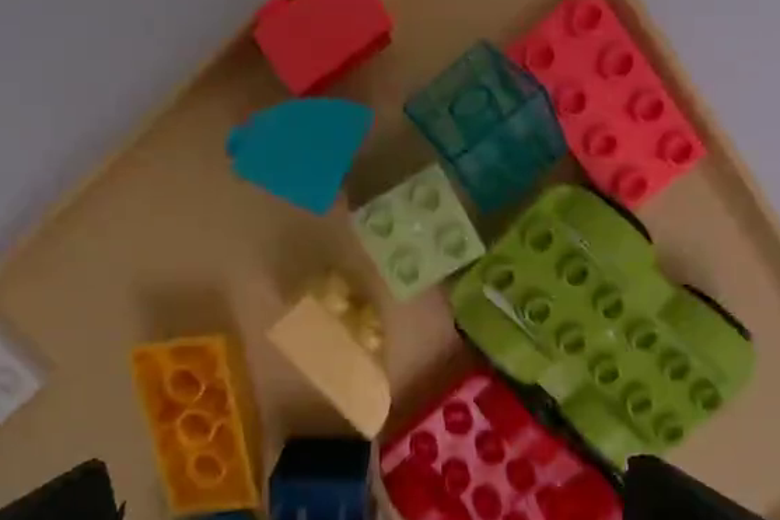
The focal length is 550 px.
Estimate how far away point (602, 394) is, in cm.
18.0
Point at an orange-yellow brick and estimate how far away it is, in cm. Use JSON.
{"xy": [199, 425], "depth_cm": 18.9}
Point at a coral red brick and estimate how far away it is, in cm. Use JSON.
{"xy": [608, 94], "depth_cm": 16.4}
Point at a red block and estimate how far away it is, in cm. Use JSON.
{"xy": [321, 24], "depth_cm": 14.8}
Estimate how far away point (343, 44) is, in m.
0.15
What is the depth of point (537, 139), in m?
0.17
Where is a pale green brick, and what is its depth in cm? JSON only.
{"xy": [419, 230], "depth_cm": 17.1}
